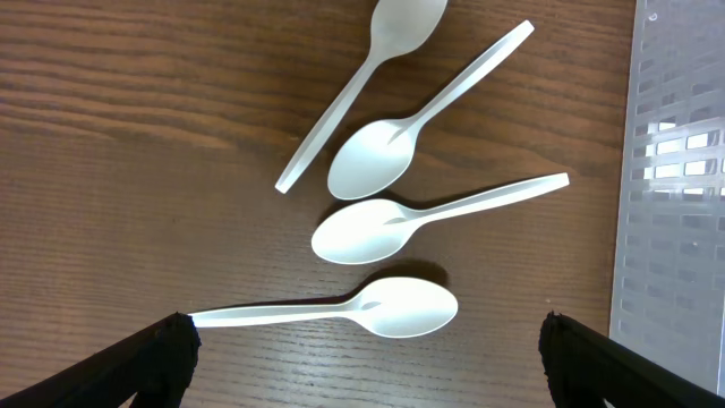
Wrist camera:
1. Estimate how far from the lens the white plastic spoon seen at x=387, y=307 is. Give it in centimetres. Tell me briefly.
I'd estimate 22.5 centimetres.
